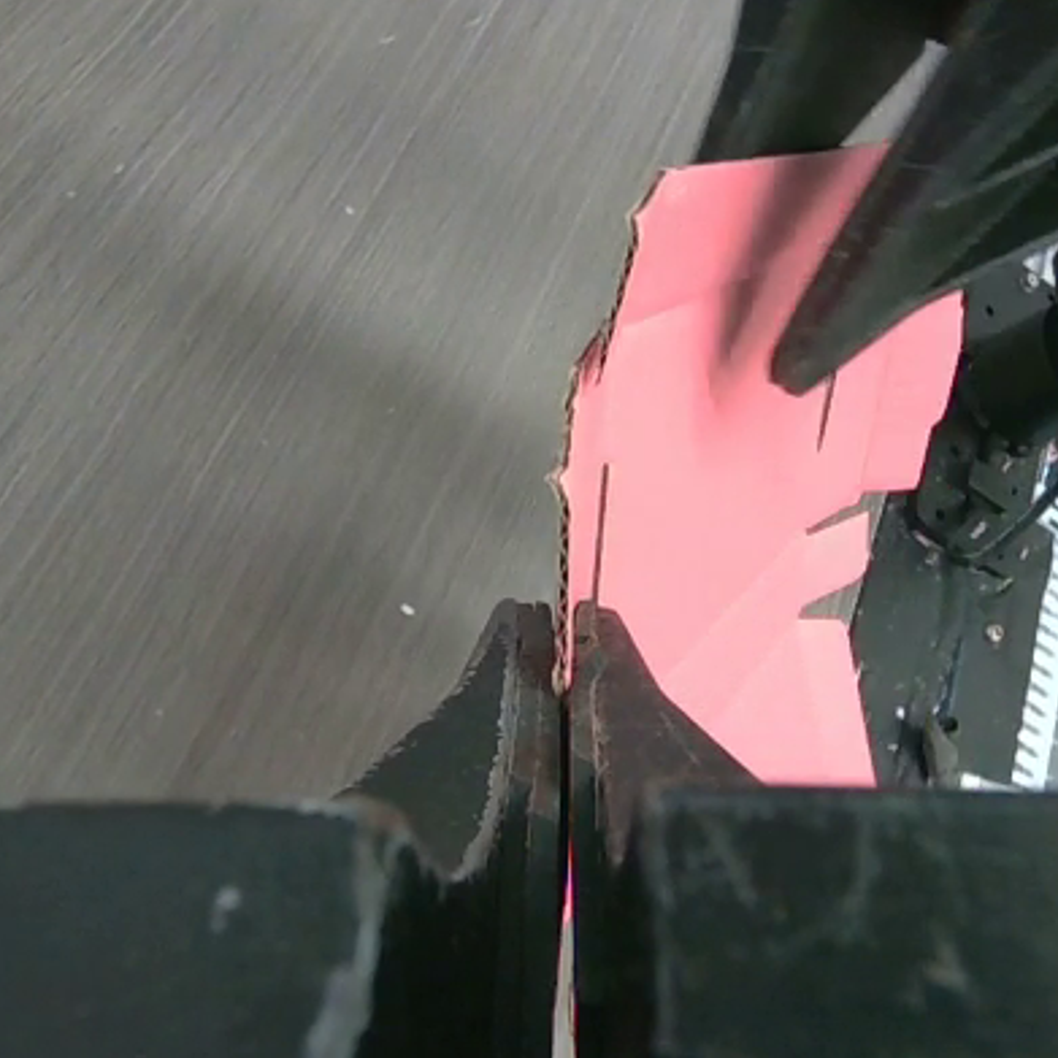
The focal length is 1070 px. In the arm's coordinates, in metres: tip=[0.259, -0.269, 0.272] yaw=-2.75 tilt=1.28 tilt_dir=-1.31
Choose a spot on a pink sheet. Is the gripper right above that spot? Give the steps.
Pink sheet: pixel (721, 437)
Where the gripper would land: (271, 791)
Gap right in the image ≈ 0.041 m
Gap up in the image ≈ 0.044 m
Image right, in the arm's axes = (cos(yaw), sin(yaw)) = (cos(-2.75), sin(-2.75)) = (-0.924, -0.382)
Image up, in the arm's axes = (-sin(yaw), cos(yaw)) = (0.382, -0.924)
Move = gap right × image right + gap up × image up = 0.041 × (-0.924, -0.382) + 0.044 × (0.382, -0.924) = (-0.021, -0.056) m
New position = tip + move = (0.259, -0.269) + (-0.021, -0.056) = (0.238, -0.325) m
Distance to move = √((-0.021)² + (-0.056)²) = 0.060 m
Lined up (within 0.02 m)? 0.060 ≥ 0.02, so no
